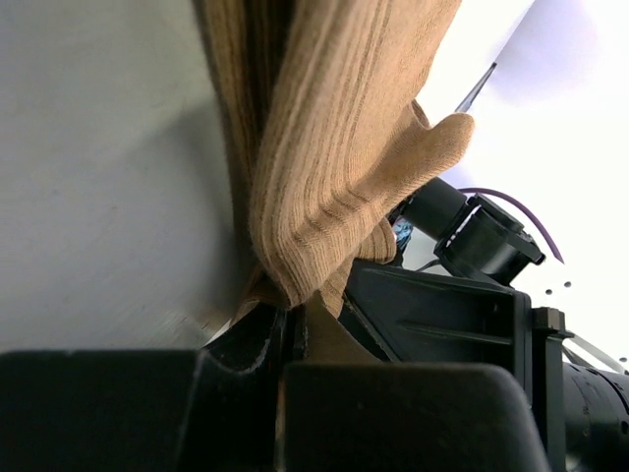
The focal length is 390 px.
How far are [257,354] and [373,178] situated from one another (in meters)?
0.09

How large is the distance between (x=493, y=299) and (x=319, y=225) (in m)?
0.11

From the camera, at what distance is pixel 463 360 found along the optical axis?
167 mm

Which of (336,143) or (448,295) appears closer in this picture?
(336,143)

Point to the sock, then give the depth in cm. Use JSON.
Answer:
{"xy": [324, 187], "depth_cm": 10.9}

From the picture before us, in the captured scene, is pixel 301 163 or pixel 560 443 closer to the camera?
pixel 301 163

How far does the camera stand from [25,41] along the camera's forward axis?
28 mm

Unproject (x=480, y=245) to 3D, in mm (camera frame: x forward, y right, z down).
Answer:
(402, 175, 7)

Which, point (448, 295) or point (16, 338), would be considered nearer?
point (16, 338)

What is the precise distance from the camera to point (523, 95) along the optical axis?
0.58m

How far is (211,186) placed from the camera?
0.221 feet

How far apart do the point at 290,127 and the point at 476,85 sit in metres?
0.52

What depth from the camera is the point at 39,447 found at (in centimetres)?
2.9

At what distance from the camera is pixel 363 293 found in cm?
16.7

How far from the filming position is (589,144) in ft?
1.88

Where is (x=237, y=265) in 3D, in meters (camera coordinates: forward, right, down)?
(0.106, -0.021, 0.008)

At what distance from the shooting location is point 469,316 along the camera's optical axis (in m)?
0.18

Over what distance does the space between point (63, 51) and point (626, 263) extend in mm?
836
